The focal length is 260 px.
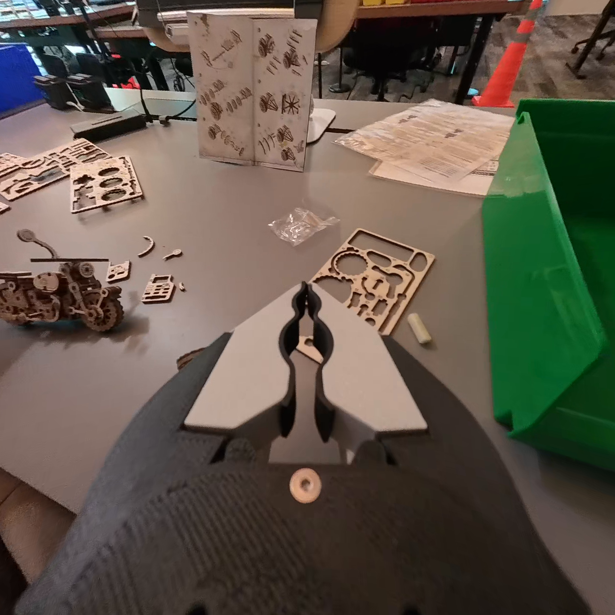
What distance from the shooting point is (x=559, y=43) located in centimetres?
349.4

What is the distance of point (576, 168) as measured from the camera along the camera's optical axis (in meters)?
0.260

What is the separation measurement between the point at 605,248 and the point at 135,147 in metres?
0.701

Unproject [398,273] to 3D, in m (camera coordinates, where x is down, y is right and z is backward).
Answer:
(-0.034, 0.090, -0.255)

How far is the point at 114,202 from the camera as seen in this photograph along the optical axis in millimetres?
356

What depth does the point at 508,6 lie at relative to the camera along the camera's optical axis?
1038 mm

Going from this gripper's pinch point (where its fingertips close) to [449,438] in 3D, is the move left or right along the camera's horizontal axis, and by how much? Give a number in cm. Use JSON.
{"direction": "right", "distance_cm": 3.4}

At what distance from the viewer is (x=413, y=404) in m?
0.070

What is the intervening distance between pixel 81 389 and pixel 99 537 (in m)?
0.214

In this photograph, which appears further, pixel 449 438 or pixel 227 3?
pixel 227 3

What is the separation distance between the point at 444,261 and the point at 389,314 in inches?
3.68

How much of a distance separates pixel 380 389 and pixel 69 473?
0.219m

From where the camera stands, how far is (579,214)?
0.941 ft

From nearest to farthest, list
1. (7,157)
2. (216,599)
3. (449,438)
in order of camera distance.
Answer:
(216,599) < (449,438) < (7,157)

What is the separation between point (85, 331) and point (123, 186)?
0.259 meters

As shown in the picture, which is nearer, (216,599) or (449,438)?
(216,599)

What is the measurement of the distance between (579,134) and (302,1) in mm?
343

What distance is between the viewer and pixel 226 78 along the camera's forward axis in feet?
1.185

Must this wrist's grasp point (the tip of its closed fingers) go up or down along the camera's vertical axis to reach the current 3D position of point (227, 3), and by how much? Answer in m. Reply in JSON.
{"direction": "up", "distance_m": 0.386}

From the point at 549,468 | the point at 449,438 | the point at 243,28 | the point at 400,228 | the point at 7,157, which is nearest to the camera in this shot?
the point at 449,438

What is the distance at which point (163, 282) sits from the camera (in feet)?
0.885

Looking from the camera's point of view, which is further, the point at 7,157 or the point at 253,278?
the point at 7,157

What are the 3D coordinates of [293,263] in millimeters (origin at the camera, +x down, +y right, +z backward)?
(-47, -15, -276)

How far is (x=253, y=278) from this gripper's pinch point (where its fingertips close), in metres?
0.127

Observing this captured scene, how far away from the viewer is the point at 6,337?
238 mm

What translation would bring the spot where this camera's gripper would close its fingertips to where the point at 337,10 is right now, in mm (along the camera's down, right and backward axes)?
(-349, 37, -163)

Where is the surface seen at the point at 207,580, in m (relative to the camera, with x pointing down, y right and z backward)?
(0.042, -0.015, -0.039)
